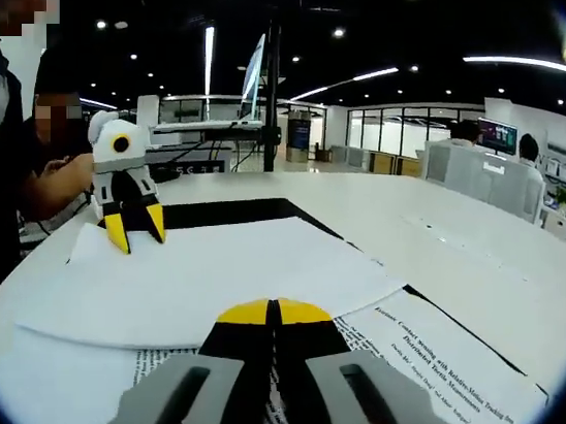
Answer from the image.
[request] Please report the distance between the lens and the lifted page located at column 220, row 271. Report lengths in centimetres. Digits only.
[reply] 17.6
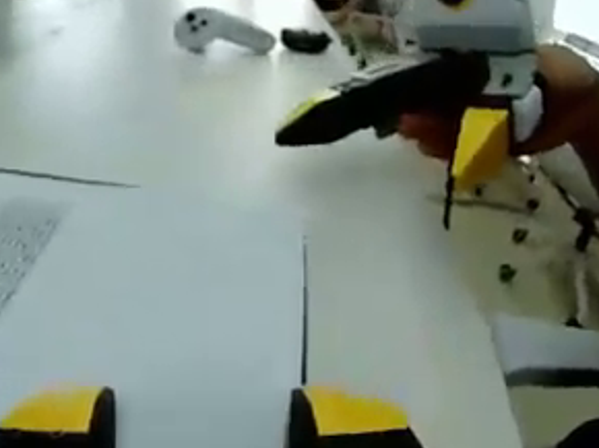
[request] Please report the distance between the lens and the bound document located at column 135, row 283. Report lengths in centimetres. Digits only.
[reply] 16.3
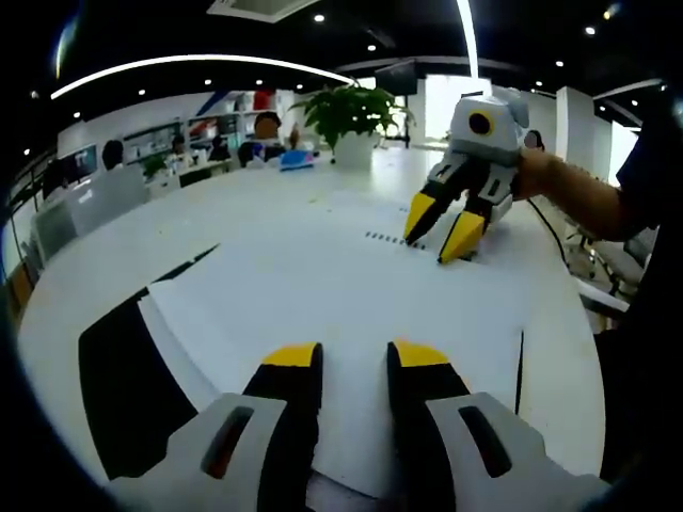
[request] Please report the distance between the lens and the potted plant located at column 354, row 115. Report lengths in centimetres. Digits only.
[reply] 62.5
